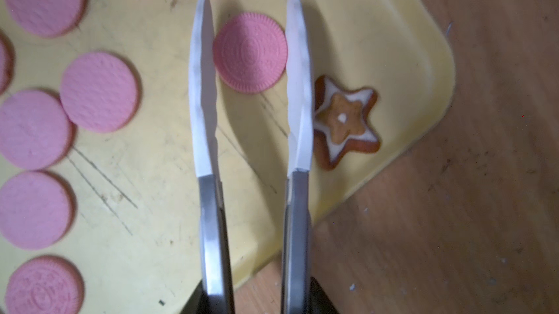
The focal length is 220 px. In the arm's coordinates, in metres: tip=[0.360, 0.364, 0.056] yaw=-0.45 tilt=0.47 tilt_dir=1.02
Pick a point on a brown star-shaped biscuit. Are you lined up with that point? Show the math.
Brown star-shaped biscuit: at (344, 133)
Spot straight below the gripper: (250, 252)
Gap right in the picture ≈ 0.049 m
Gap up in the picture ≈ 0.066 m
Picture right, in the arm's axes = (cos(yaw), sin(yaw)) = (cos(-0.45), sin(-0.45)) = (0.900, -0.435)
Picture up, in the arm's axes = (-sin(yaw), cos(yaw)) = (0.435, 0.900)
Move = gap right × picture right + gap up × picture up = 0.049 × (0.900, -0.435) + 0.066 × (0.435, 0.900) = (0.073, 0.038) m
New position = tip + move = (0.360, 0.364) + (0.073, 0.038) = (0.433, 0.402) m
Distance to move = √(0.073² + 0.038²) = 0.082 m
Lined up (within 0.02 m)? 0.082 ≥ 0.02, so no
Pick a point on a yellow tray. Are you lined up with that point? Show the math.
Yellow tray: at (379, 42)
Spot straight below the gripper: (250, 252)
Gap right in the picture ≈ 0.076 m
Gap up in the picture ≈ 0.119 m
Picture right, in the arm's axes = (cos(yaw), sin(yaw)) = (cos(-0.45), sin(-0.45)) = (0.900, -0.435)
Picture up, in the arm's axes = (-sin(yaw), cos(yaw)) = (0.435, 0.900)
Move = gap right × picture right + gap up × picture up = 0.076 × (0.900, -0.435) + 0.119 × (0.435, 0.900) = (0.120, 0.074) m
New position = tip + move = (0.360, 0.364) + (0.120, 0.074) = (0.480, 0.438) m
Distance to move = √(0.120² + 0.074²) = 0.141 m
Lined up (within 0.02 m)? 0.141 ≥ 0.02, so no
